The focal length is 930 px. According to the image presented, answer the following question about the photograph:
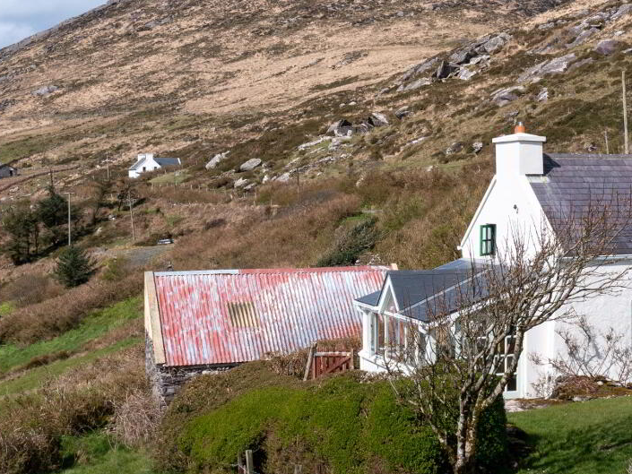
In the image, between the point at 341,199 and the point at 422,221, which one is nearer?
the point at 422,221

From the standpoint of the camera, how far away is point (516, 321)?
587 inches

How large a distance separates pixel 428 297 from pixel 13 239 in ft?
199

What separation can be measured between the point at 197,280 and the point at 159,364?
3.08 m

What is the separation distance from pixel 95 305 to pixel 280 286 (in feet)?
79.2

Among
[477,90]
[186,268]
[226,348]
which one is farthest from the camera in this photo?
[477,90]

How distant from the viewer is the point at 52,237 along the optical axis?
74376 mm

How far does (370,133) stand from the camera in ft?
243

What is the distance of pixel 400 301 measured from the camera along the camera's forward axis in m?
21.0

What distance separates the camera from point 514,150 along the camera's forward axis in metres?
23.2

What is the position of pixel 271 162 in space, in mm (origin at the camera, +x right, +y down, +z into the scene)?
(-3618, -6219, 77920)

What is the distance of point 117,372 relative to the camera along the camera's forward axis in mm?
29663

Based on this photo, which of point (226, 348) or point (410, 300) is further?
point (226, 348)

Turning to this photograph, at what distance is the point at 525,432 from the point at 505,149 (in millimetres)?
8406

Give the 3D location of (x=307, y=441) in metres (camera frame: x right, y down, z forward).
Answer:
(-0.12, 3.46, 15.93)

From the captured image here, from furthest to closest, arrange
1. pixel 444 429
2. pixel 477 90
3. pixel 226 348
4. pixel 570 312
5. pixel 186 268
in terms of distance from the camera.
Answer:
pixel 477 90, pixel 186 268, pixel 226 348, pixel 570 312, pixel 444 429

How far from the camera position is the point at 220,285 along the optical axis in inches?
1069

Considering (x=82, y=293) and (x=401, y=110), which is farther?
(x=401, y=110)

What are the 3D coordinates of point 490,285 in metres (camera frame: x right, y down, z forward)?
(2.86, 0.79, 14.97)

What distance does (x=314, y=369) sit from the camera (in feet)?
78.3

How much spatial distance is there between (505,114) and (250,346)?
41.5 meters

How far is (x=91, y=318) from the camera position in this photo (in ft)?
157

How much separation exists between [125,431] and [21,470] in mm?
2548
